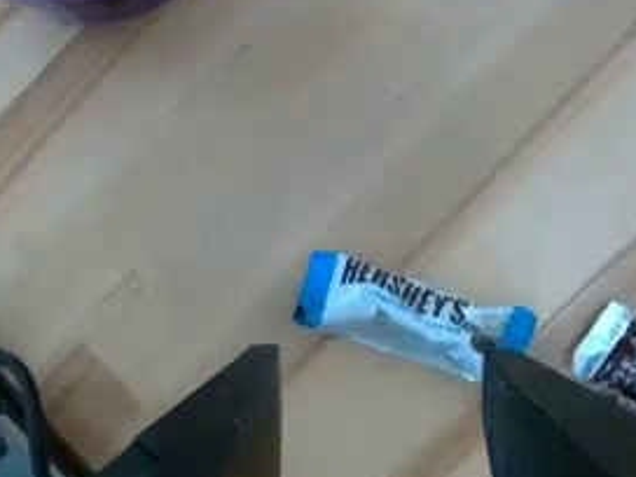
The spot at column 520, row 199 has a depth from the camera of 0.297 m.
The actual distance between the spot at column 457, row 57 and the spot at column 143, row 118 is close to 0.130 m.
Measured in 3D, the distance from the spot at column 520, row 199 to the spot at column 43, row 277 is 0.197 m.
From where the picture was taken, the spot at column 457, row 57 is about 0.302 m away.
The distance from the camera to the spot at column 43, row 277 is 0.314 m.
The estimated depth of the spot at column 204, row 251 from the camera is 0.308 m.
